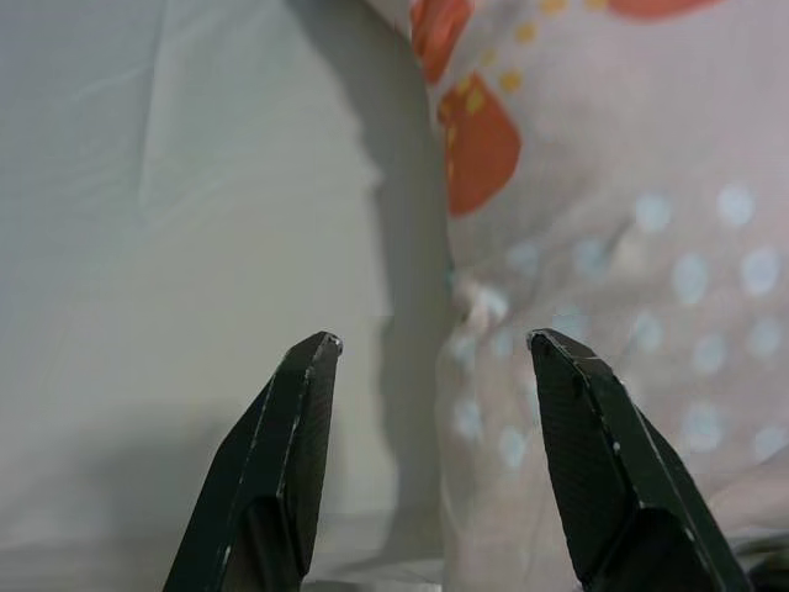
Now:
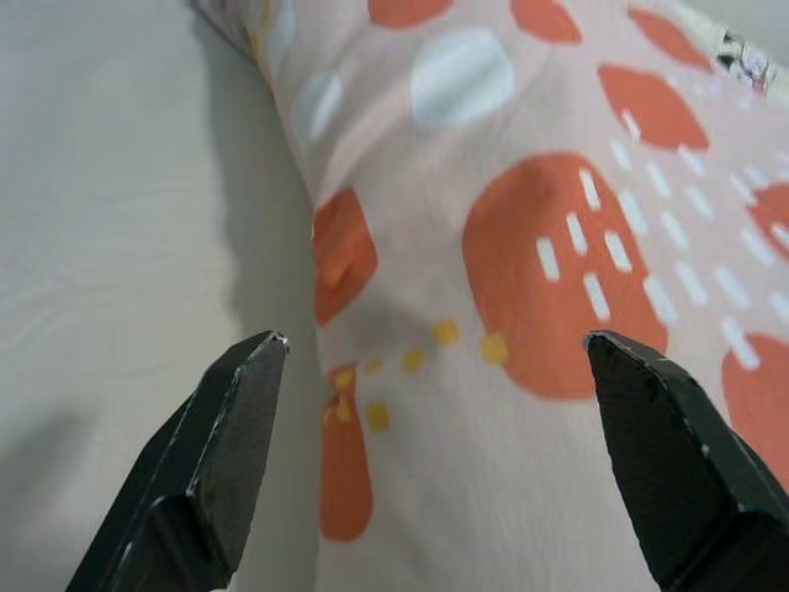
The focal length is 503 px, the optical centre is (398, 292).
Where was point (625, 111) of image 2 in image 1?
out of view
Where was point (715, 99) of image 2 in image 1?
out of view
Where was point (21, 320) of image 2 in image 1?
[190, 221]
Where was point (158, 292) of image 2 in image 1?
[278, 190]
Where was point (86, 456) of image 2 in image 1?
[240, 303]
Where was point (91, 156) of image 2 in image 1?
[222, 102]
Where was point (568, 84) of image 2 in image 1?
out of view
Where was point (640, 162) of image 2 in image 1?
out of view
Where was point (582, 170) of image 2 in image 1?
out of view
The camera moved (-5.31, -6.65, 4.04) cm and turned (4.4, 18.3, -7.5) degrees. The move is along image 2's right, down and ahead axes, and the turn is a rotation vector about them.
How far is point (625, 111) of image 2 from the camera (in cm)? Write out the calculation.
Match in image 1: out of view, so can't triangulate
Depth by eye ≈ 21.7 cm
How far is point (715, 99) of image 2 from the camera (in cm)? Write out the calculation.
Match in image 1: out of view, so can't triangulate
Depth by eye ≈ 24.7 cm
